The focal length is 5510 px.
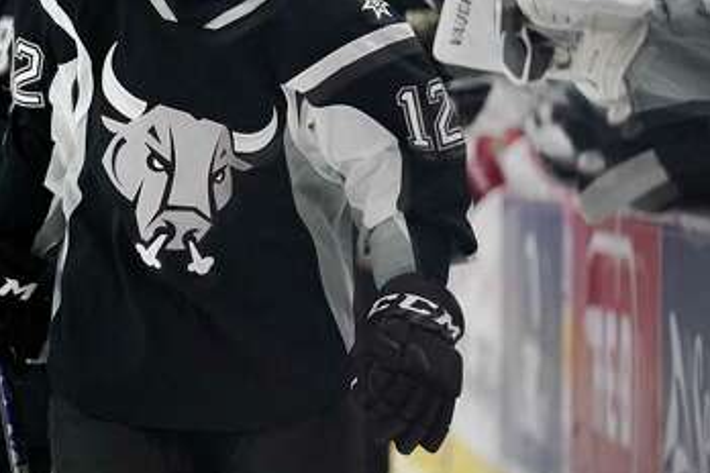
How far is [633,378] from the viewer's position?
1028 cm

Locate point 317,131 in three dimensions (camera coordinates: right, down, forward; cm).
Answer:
(-5, -13, 678)

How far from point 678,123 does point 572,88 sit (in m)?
1.33

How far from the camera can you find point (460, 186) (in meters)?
6.84

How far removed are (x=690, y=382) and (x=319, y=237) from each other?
8.51 ft

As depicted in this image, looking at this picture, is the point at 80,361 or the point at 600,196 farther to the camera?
the point at 600,196

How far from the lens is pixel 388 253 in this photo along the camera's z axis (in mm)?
6754

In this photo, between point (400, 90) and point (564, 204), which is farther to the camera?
point (564, 204)

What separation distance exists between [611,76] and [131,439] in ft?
6.80

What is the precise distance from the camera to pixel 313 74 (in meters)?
6.76

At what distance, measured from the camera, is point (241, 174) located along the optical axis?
678cm

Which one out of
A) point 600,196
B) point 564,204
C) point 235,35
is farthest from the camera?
point 564,204

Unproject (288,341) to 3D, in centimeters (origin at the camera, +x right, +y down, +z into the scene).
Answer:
(-8, 13, 681)

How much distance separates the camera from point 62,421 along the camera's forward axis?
695 cm

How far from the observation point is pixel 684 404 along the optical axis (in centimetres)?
946

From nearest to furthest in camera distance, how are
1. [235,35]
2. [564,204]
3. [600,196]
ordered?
[235,35] < [600,196] < [564,204]

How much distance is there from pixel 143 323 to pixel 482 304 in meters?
7.55

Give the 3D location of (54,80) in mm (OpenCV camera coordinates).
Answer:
(-379, -197, 6948)

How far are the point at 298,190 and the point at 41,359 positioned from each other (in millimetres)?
1302

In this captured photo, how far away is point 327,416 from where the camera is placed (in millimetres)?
6907

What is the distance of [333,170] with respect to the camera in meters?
6.87

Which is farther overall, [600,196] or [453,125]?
[600,196]

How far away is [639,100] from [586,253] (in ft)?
8.30
